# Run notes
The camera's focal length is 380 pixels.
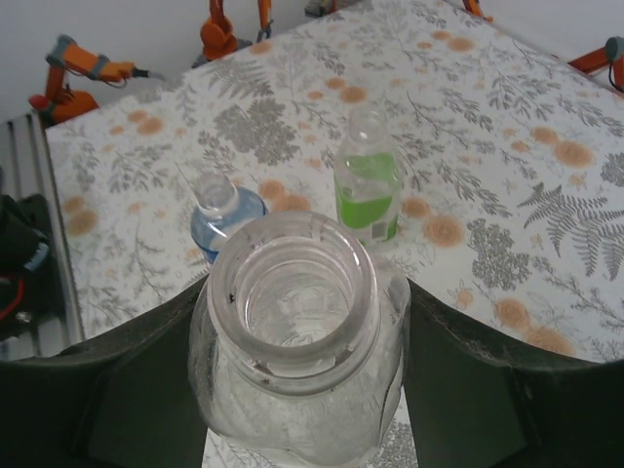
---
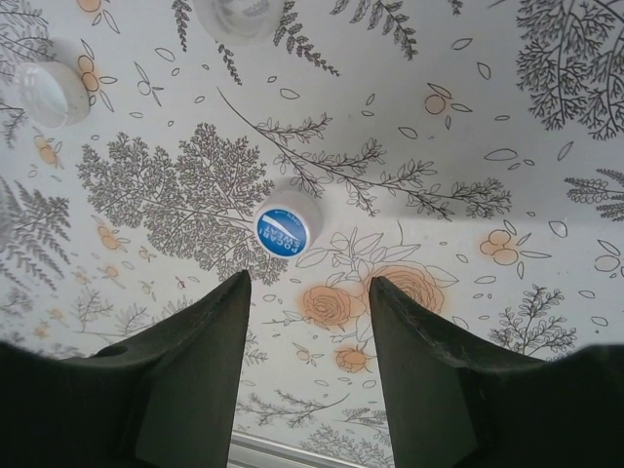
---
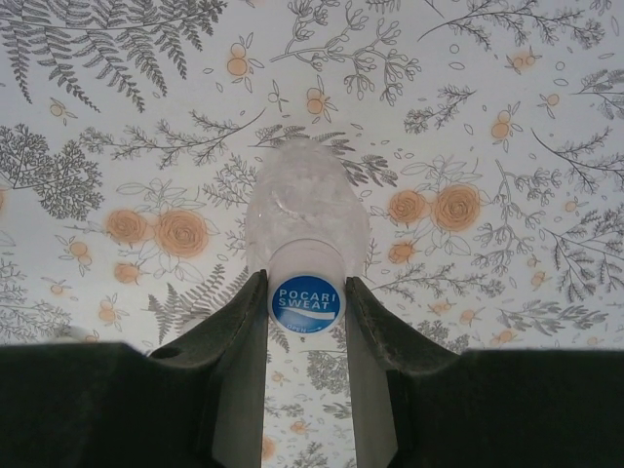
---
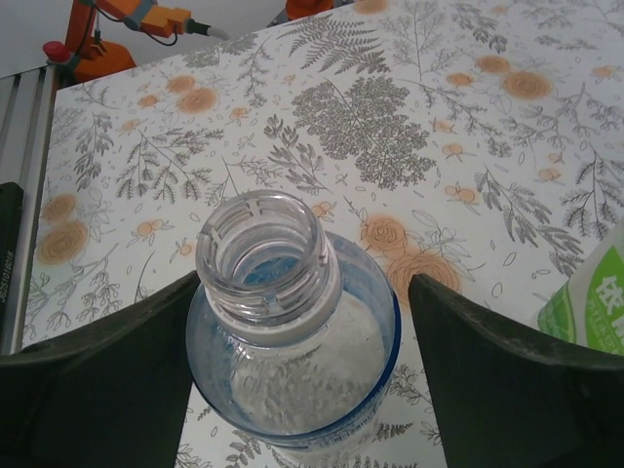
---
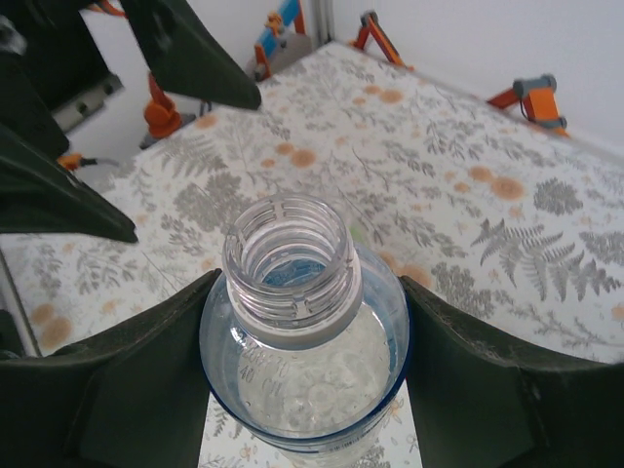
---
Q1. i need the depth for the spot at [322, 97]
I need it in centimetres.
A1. I'd say 69.0 centimetres.

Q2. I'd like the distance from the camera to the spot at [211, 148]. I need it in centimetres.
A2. Its depth is about 64.4 centimetres.

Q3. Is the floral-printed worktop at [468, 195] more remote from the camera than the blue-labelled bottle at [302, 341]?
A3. yes

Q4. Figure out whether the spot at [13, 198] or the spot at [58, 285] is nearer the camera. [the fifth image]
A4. The nearer one is the spot at [13, 198].

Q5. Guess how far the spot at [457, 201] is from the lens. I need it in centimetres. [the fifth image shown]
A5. About 50.9 centimetres.

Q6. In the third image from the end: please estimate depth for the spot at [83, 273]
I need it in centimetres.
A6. About 30.1 centimetres.

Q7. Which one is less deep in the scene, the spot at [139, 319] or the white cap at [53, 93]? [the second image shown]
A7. The white cap at [53, 93] is in front.

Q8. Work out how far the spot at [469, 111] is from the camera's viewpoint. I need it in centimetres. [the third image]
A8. The camera is 27.7 centimetres from the spot at [469, 111].

